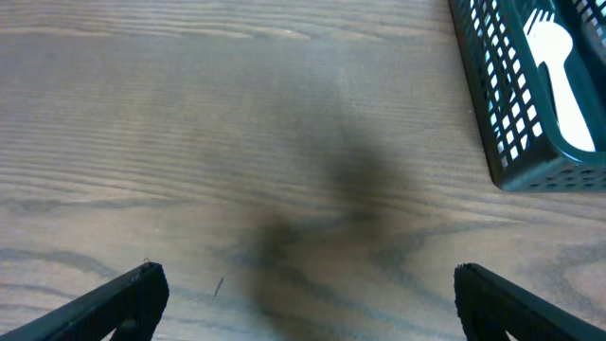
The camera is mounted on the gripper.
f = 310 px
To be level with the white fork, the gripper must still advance 0.245 m.
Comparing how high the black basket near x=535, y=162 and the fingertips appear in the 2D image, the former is higher.
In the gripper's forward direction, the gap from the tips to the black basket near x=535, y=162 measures 0.102 m.
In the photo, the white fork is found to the right of the gripper.
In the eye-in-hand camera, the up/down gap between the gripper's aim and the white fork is 0.059 m up.
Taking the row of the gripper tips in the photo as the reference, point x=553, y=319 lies below it.
